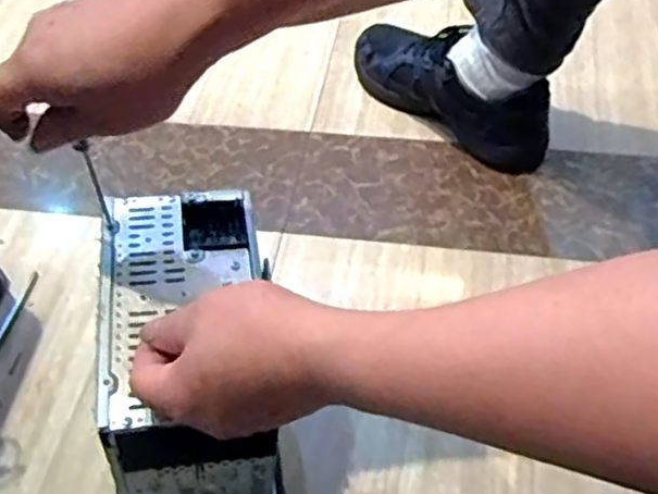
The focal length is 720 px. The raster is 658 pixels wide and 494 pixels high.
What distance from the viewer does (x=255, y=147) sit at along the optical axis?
830 mm

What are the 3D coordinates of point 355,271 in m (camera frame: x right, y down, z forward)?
(0.026, 0.024, 0.708)

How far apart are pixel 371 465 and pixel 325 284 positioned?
187 millimetres

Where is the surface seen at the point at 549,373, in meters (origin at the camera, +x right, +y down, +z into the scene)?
(0.078, 0.044, 0.252)

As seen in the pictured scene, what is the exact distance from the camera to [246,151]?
82.6cm

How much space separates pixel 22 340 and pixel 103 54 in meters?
0.43

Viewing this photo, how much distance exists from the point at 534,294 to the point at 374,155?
1.776 feet

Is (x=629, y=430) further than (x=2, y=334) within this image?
No

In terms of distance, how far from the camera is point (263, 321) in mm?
336

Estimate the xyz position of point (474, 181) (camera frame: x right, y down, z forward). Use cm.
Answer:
(15.7, -7.1, 77.5)

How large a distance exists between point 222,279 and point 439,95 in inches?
15.14

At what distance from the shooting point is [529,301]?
0.28 m

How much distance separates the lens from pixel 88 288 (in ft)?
2.37

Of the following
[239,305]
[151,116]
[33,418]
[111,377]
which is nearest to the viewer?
[239,305]

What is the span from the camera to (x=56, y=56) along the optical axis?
35.7 centimetres

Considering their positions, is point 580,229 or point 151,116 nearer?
point 151,116

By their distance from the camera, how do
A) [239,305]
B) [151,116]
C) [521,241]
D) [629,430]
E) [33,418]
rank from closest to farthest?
[629,430]
[239,305]
[151,116]
[33,418]
[521,241]

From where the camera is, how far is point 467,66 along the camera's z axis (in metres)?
0.73

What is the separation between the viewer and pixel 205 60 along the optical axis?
1.222ft

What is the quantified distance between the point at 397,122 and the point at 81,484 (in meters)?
0.50

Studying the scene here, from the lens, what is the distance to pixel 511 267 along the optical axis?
0.70m

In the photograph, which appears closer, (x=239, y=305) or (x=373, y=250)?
(x=239, y=305)

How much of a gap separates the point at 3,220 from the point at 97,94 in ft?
1.59
